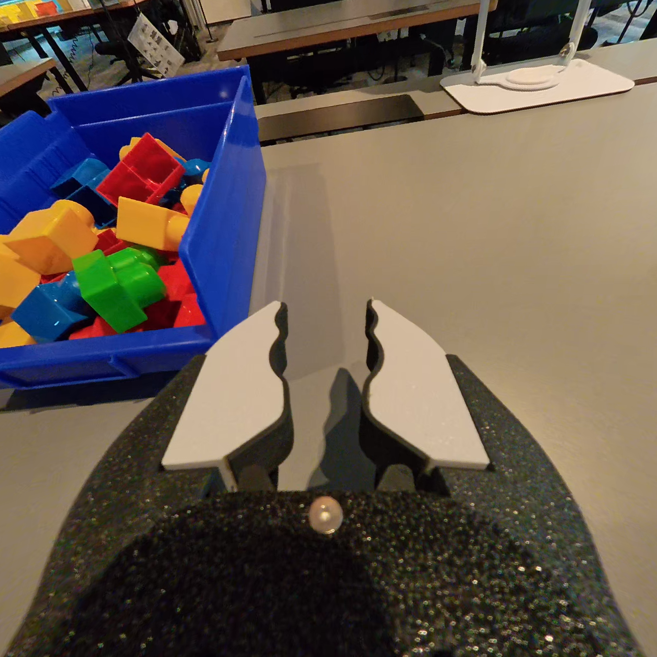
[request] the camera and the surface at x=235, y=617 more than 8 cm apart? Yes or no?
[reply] No.
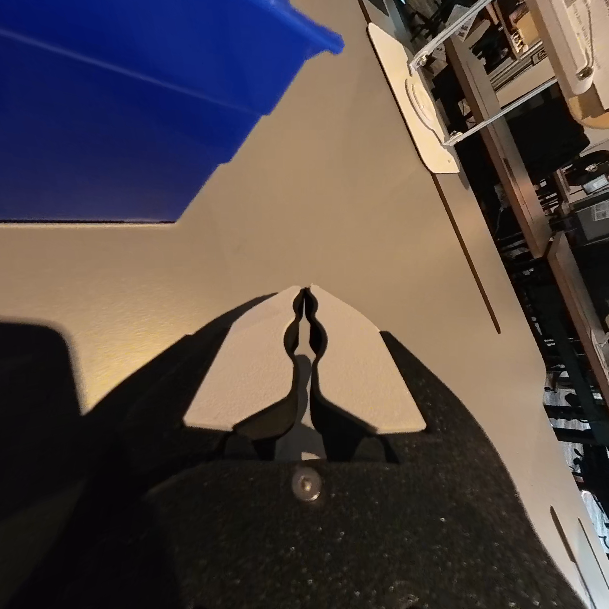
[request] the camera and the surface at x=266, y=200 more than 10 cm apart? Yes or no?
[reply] Yes.
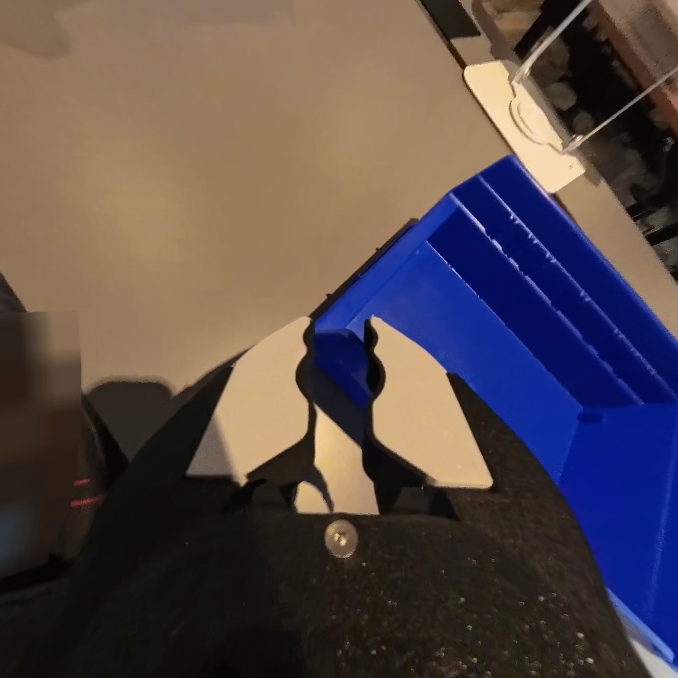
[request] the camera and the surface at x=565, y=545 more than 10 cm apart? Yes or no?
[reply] No.
